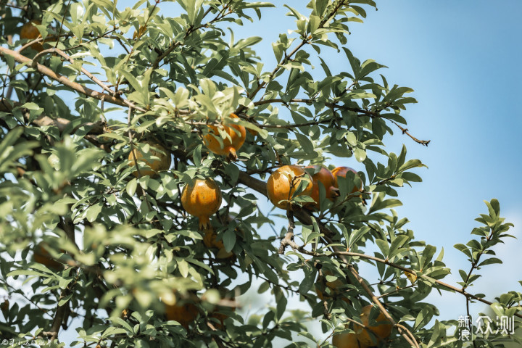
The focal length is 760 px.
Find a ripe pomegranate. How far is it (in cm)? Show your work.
Location: (201, 200)
Endpoints: (200, 179), (211, 240)
Span in the image = sqrt((211 - 200)^2 + (240 - 179)^2) = 62 px
True span ≈ 11.0 cm
Depth = focal length * true span / span in the image = 760 * 11.0 / 62 = 134.8 cm
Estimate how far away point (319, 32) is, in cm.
131.3
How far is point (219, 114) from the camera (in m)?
1.138
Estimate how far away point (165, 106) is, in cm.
115.3
